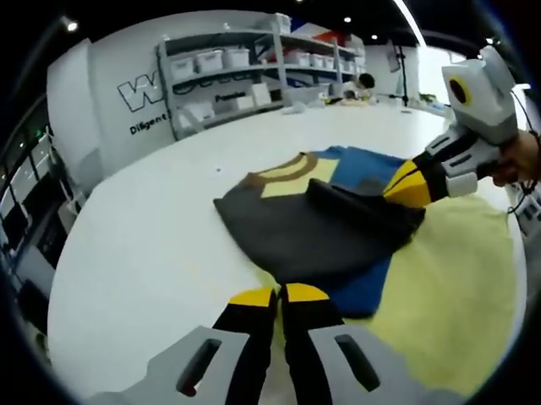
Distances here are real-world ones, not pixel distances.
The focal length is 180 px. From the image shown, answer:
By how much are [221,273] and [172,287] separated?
0.054m

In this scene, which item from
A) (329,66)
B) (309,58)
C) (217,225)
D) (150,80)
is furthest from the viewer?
(329,66)

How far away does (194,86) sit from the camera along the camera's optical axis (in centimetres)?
194.0

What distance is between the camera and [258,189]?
0.832ft

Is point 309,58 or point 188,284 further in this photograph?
point 309,58

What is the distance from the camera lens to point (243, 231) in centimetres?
18.5

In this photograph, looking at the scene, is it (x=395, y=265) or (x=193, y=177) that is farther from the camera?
(x=193, y=177)

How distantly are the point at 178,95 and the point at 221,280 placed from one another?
8.478 ft

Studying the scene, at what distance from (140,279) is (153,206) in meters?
0.166

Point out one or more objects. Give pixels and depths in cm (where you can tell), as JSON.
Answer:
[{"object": "white counter", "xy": [144, 253], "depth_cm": 17.9}, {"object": "shirt", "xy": [326, 228], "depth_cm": 17.2}, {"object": "pale yellow template", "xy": [456, 295]}]

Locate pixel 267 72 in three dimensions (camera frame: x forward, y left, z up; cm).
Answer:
(247.4, 11.2, 221.1)

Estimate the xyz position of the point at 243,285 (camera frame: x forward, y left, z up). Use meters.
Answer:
(0.138, 0.025, -0.070)

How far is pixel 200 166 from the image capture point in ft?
1.267

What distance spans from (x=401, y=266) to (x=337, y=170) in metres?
0.182

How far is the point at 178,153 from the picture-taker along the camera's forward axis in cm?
54.1

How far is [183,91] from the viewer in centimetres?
187.4

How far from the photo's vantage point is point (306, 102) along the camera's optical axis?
117.3 cm

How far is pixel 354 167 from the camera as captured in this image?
0.271 meters
